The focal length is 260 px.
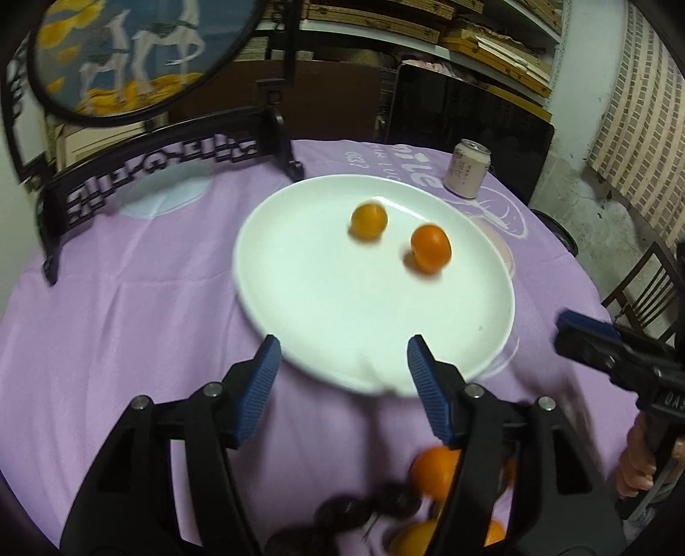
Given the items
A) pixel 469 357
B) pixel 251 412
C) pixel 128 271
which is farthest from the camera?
pixel 128 271

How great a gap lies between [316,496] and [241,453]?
0.053 m

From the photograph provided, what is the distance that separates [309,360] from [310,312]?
60 millimetres

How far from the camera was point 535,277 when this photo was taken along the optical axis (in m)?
0.281

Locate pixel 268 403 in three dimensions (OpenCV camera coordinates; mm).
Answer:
(-49, 87, 154)

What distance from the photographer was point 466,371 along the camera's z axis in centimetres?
15.2

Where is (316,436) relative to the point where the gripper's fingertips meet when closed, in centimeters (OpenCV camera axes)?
(-1.7, 7.0, 1.2)

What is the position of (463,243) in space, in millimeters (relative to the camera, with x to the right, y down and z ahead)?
(137, -31, 275)

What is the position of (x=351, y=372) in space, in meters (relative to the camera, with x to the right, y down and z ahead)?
(0.006, 0.067, 0.165)

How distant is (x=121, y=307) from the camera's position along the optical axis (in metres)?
0.174

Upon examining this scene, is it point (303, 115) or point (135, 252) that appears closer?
point (135, 252)

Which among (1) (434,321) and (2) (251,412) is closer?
(2) (251,412)

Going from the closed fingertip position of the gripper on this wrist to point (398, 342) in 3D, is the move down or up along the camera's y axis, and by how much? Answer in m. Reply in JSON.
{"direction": "down", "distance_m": 0.020}

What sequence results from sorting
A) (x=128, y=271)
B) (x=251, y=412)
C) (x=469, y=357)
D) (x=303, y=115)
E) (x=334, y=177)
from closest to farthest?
(x=251, y=412)
(x=469, y=357)
(x=128, y=271)
(x=334, y=177)
(x=303, y=115)

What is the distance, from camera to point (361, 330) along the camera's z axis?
20.0cm

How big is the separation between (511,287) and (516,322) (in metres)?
0.047

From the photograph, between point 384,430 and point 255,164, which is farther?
point 255,164

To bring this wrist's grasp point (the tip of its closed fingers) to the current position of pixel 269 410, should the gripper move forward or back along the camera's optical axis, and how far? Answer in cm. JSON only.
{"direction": "forward", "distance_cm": 2.0}

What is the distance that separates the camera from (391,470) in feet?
0.430

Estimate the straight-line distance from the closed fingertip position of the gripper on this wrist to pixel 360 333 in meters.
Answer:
0.070

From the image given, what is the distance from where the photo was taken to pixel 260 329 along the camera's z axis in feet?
0.513

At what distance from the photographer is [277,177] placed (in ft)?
1.152

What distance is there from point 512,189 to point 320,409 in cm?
147.9

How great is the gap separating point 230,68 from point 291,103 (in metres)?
0.289

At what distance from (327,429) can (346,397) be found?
0.026 meters

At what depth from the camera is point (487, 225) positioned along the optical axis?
1.143 ft

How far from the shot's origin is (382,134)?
38.46 inches
